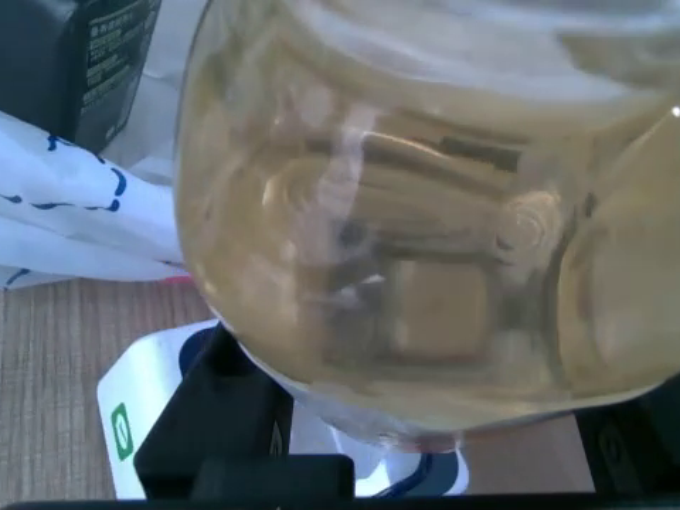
I'd like the distance from the camera to the point at (80,51).
a: 358 mm b: 174 mm
b: 174 mm
Need depth of the point at (24,88) from the camera.
a: 301 mm b: 113 mm c: 185 mm
c: 185 mm
Which has the larger distance to the camera, the point at (149,310) or the point at (128,420)?
a: the point at (128,420) b: the point at (149,310)
b: the point at (149,310)
Depth to the scanner at pixel (140,383), please.
a: 221 mm b: 151 mm
b: 151 mm
Find the depth of the point at (47,67).
a: 99 mm b: 31 mm c: 176 mm d: 56 mm
c: 176 mm
Looking at this photo, what's the depth of the point at (67,77)?
a: 107 mm b: 179 mm c: 38 mm d: 64 mm
b: 179 mm
Give me the range from the camera to the point at (91,109).
a: 338 mm b: 126 mm c: 206 mm
c: 206 mm
